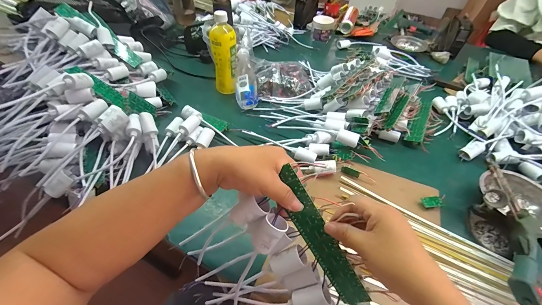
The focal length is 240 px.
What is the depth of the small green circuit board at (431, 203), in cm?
47.0
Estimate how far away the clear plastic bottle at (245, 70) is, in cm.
68.7
